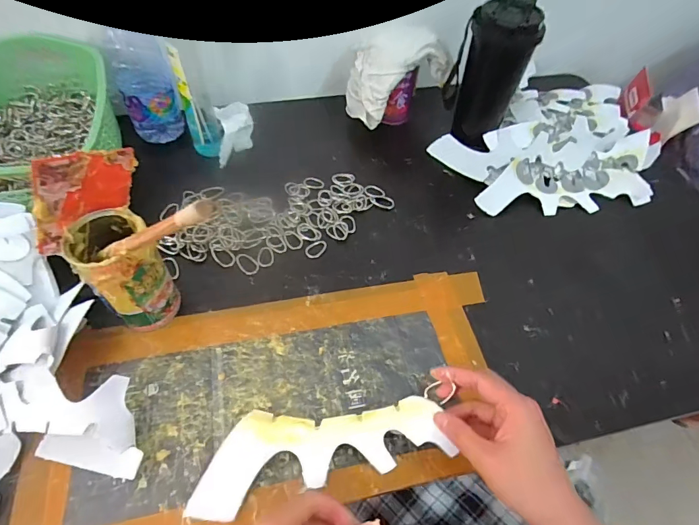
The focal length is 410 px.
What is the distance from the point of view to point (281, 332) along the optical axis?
0.443 m

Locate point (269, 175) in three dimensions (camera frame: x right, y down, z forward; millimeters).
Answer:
(-133, -145, 687)

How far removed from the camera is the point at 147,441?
37.3 centimetres

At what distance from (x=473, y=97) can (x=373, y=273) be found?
30.3cm

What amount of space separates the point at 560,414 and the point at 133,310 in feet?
1.409

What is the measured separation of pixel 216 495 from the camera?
0.343m

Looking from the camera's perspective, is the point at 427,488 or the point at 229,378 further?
the point at 427,488

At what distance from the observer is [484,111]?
598 millimetres

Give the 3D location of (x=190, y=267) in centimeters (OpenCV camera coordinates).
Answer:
(-18.8, 0.6, 49.0)

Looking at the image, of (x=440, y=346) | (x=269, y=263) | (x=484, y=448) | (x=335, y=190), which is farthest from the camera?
(x=335, y=190)

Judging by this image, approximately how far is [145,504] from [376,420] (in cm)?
20.5

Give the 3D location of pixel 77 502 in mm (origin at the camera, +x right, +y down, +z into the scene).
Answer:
(-227, 201, 346)

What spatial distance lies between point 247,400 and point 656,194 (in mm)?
599

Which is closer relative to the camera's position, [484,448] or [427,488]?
[484,448]

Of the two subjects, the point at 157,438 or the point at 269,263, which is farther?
the point at 269,263

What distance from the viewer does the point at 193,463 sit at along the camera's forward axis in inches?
14.36

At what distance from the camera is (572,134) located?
2.100 feet

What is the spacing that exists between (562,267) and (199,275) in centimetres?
45.7

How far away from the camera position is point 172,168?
659 mm

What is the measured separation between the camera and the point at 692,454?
1.098 m

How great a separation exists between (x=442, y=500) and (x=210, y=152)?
0.571m

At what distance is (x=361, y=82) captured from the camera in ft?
1.953

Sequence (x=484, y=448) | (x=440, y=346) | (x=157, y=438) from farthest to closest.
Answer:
(x=440, y=346) > (x=157, y=438) > (x=484, y=448)
